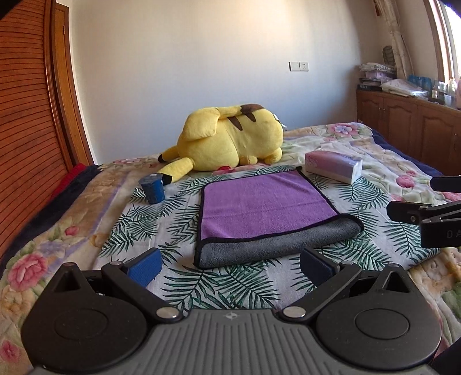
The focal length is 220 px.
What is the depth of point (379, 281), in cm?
7.0
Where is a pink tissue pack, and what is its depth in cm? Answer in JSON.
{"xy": [334, 166], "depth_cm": 52.9}
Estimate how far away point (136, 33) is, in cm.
121.8
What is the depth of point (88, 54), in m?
1.212
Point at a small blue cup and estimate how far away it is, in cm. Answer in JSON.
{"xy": [152, 189], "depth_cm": 52.6}
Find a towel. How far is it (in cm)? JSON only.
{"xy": [265, 204], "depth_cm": 46.9}
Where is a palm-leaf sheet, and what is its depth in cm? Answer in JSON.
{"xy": [161, 213], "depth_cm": 50.0}
